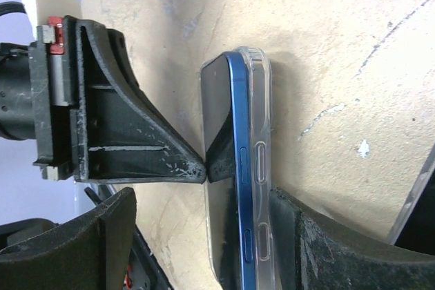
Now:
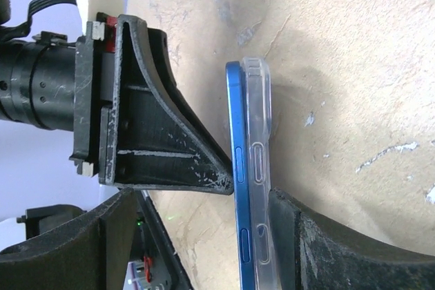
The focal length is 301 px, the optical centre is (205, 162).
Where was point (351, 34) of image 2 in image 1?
[278, 11]
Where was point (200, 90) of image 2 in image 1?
[155, 86]
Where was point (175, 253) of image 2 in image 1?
[151, 253]
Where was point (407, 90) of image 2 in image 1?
[329, 56]
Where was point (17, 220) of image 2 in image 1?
out of view
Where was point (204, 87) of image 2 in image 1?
[159, 83]
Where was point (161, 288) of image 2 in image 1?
out of view
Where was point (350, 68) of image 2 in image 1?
[281, 43]
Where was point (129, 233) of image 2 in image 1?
on the gripper
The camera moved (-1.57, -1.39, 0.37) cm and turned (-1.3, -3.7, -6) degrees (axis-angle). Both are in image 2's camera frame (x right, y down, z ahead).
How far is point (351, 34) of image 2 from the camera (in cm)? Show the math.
Same point in image 1: (278, 11)
Lens distortion: small
With the camera's turn undone = (278, 11) rotated by (1.3, 3.7, 6) degrees = (316, 9)
Disparity in x = 316 - 351 = -35 px
Pixels from centre = 316 - 205 = 111 px
Depth = (focal length · move right - pixels from centre · move ahead) / disparity = (301 · (-1.57) - 111 · 0.37) / (-35) = (-472.57 - 41.07) / (-35) = -513.64 / (-35) = 14.7 cm
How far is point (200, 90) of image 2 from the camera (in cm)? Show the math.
Same point in image 1: (155, 86)
Lens distortion: small
With the camera's turn undone = (155, 86) rotated by (1.3, 3.7, 6) degrees = (183, 76)
Disparity in x = 183 - 200 = -17 px
Pixels from centre = 183 - 205 = -22 px
Depth = (focal length · move right - pixels from centre · move ahead) / disparity = (301 · (-1.57) - (-22) · 0.37) / (-17) = (-472.57 - (-8.14)) / (-17) = -464.43 / (-17) = 27.3 cm
